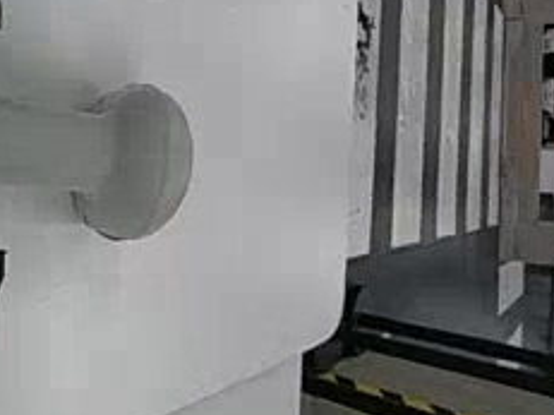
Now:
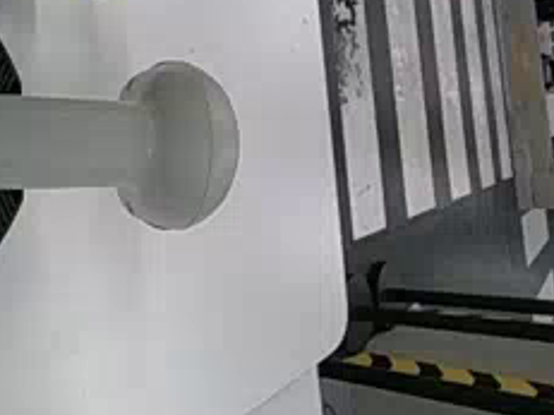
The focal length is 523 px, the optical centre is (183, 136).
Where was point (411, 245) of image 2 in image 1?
[389, 275]
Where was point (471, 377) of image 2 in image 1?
[431, 409]
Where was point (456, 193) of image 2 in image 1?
[441, 231]
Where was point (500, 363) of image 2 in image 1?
[460, 400]
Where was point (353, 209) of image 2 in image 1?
hidden
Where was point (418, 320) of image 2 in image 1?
[389, 348]
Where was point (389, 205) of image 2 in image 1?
[375, 231]
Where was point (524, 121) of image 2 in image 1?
[516, 172]
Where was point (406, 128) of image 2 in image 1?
[402, 158]
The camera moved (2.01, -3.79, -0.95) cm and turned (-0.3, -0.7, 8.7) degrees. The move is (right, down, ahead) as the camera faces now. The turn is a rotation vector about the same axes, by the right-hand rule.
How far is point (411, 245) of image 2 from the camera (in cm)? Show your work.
In image 1: (389, 275)
Lens distortion: small
Without the rotation = (389, 275) rotated by (0.3, 0.7, -8.7) degrees = (415, 239)
Disparity in y = 239 - 245 = -6 px, too small to triangulate
Depth by eye ~ 287.9 cm
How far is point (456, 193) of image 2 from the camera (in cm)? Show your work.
In image 1: (441, 231)
Lens distortion: small
Without the rotation = (441, 231) rotated by (0.3, 0.7, -8.7) degrees = (460, 188)
Disparity in y = 188 - 193 = -5 px, too small to triangulate
Depth by eye ~ 369.1 cm
